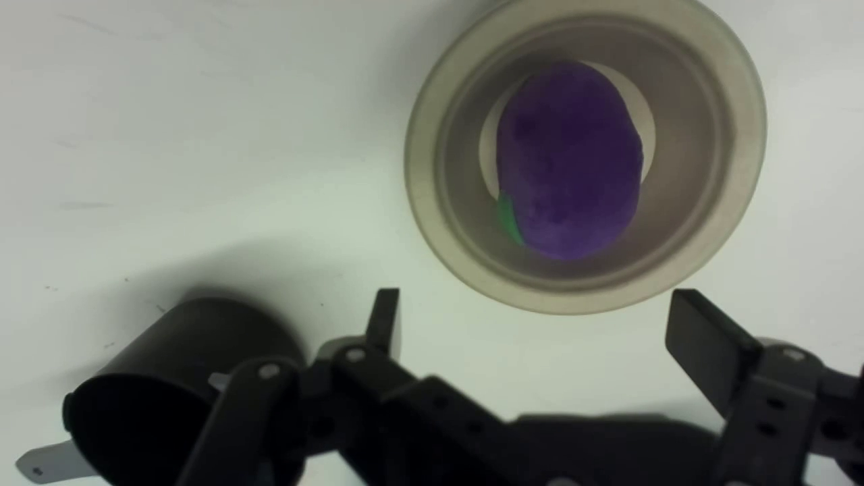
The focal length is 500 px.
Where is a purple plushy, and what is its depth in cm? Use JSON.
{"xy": [568, 137], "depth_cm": 18.7}
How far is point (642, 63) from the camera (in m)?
0.217
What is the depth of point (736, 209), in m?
0.222
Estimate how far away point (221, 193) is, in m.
0.287
